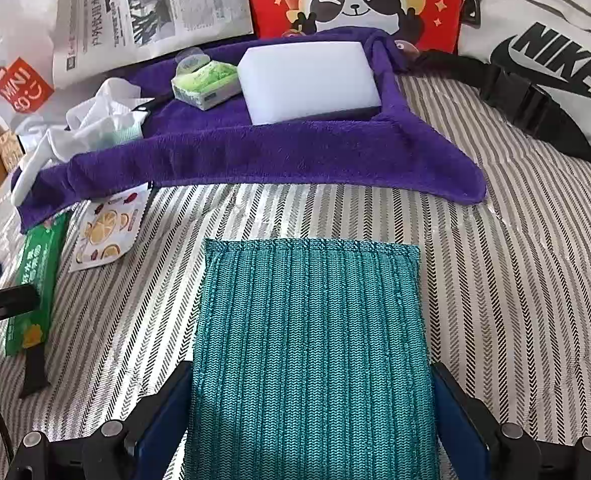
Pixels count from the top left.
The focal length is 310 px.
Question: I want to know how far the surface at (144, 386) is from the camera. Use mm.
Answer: Approx. 120 mm

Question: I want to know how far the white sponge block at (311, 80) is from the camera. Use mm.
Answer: Approx. 169 mm

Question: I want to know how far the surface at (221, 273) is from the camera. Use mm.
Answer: Approx. 123 mm

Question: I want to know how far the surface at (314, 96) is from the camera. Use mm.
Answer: Approx. 168 mm

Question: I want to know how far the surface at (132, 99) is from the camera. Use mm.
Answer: Approx. 292 mm

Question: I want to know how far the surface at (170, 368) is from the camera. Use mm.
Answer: Approx. 124 mm

